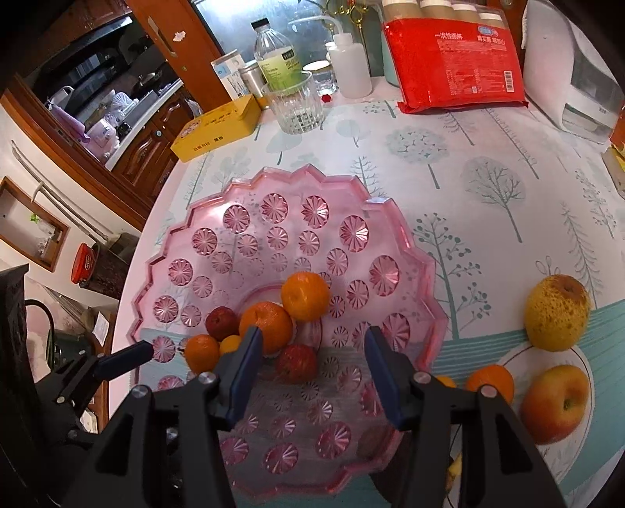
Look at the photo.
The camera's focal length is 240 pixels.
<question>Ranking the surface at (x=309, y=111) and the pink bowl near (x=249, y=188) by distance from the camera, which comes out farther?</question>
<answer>The surface at (x=309, y=111).</answer>
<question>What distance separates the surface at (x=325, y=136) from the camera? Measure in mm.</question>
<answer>318 mm.</answer>
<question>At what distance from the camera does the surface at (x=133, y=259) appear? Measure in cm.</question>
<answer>34.8 cm.</answer>
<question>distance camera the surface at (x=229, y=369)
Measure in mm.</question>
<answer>82 mm.</answer>
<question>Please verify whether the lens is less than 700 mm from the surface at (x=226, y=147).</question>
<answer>Yes.</answer>
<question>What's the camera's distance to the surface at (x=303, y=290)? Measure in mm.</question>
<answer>186 mm.</answer>
